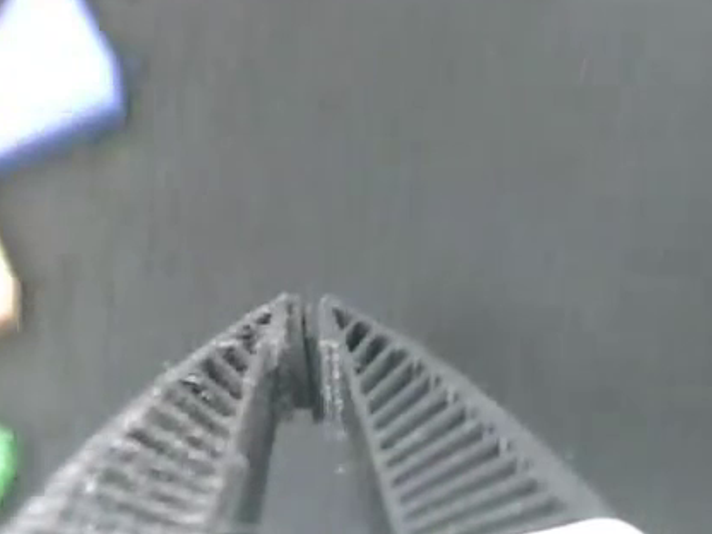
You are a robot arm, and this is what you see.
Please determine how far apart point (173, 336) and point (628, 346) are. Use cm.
Around 11.0 cm

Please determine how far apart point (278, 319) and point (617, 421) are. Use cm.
Around 10.1 cm

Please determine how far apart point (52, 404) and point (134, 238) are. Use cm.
Around 4.2 cm

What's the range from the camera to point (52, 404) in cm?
Around 17.6 cm

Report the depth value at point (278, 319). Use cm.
Around 12.4 cm

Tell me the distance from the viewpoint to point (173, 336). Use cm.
Around 18.3 cm

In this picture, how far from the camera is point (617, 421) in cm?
Around 18.7 cm

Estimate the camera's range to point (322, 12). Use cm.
Around 21.7 cm

